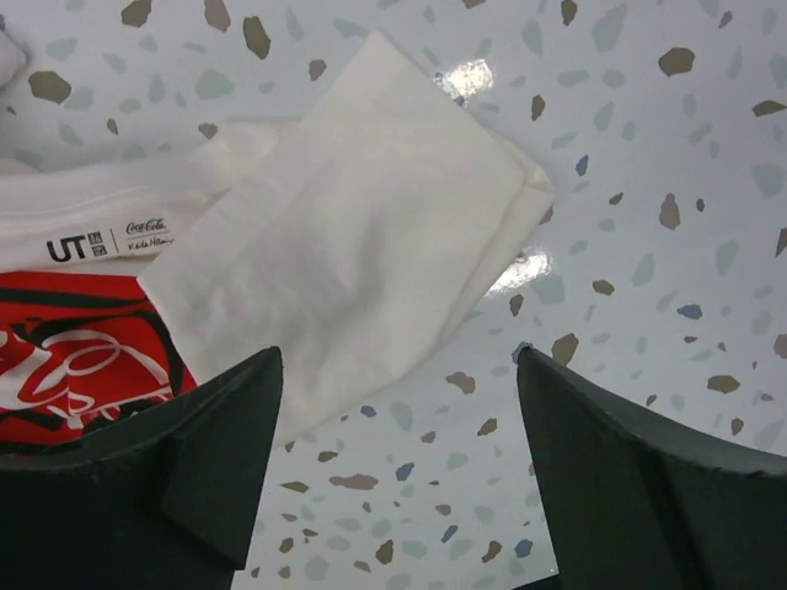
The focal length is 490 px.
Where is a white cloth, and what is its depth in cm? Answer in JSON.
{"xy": [348, 257], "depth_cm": 27.9}
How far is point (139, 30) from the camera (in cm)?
24.6
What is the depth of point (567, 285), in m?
0.286
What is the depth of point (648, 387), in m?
0.305
